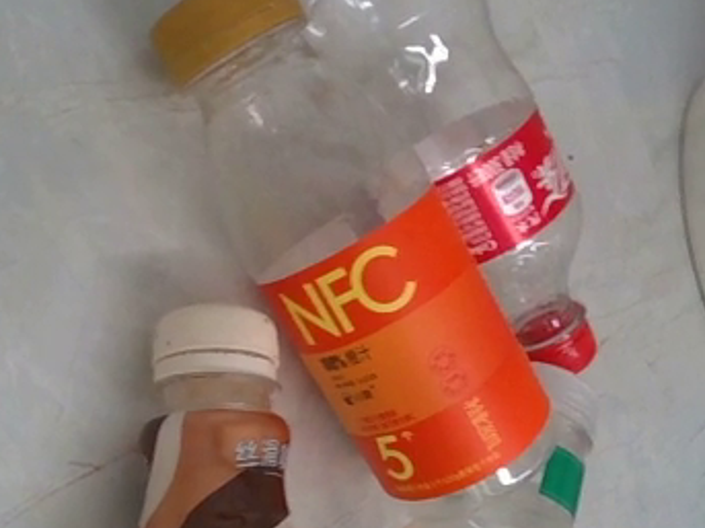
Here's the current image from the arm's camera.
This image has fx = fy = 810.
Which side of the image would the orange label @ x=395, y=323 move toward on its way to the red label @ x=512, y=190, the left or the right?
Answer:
Right.
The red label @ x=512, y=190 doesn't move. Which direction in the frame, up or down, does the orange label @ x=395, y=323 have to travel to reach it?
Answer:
Up.
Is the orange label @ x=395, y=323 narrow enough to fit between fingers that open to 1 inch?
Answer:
No.
